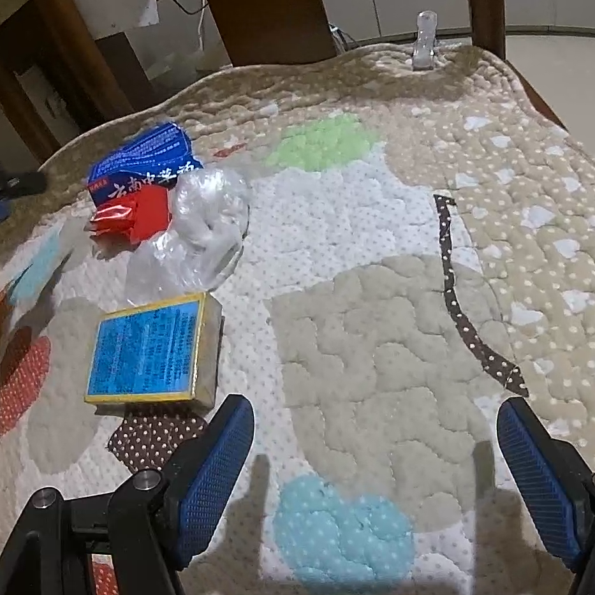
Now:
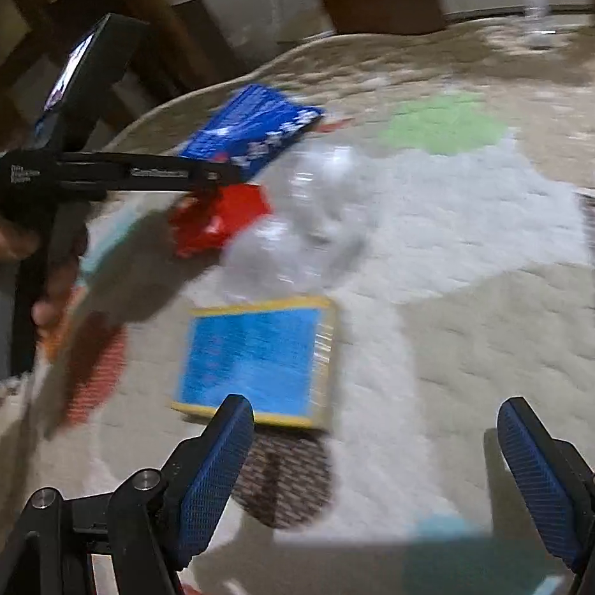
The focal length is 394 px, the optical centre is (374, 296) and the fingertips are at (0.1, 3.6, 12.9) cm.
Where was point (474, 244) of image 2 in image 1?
[335, 245]
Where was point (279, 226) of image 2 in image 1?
[168, 238]
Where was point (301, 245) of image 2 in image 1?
[186, 253]
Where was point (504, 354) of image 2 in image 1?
[355, 335]
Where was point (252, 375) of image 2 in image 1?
[146, 365]
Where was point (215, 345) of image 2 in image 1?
[118, 342]
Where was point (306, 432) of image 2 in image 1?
[190, 411]
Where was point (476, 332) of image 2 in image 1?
[331, 318]
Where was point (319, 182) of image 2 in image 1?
[196, 198]
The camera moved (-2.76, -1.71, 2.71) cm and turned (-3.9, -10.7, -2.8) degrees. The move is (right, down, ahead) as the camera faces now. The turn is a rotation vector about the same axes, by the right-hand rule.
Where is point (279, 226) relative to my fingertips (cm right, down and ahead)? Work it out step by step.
Match in image 1: (168, 238)
Lens distortion: too large to triangulate
Depth ≈ 19.0 cm
Right of the camera ≈ -4.7 cm
Down from the camera ≈ -3.5 cm
Offset = (right, down, depth) − fingertips = (-4.7, -3.5, 19.0) − (0.1, 3.6, 12.9) = (-4.8, -7.1, 6.1) cm
If I closed now, would that point be between the fingertips? no
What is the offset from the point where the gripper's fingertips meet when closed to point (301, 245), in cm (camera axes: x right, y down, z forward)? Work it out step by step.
Match in image 1: (186, 253)
Lens distortion: too large to triangulate
Depth ≈ 19.3 cm
Right of the camera = (x − centre x) × depth ÷ focal length = (301 − 374) × 19.3 ÷ 394 = -3.6 cm
Down from the camera = (y − centre y) × depth ÷ focal length = (245 − 296) × 19.3 ÷ 394 = -2.5 cm
Offset = (right, down, depth) − fingertips = (-3.6, -2.5, 19.3) − (0.1, 3.6, 12.9) = (-3.7, -6.1, 6.4) cm
If I closed now, would that point be between the fingertips? no
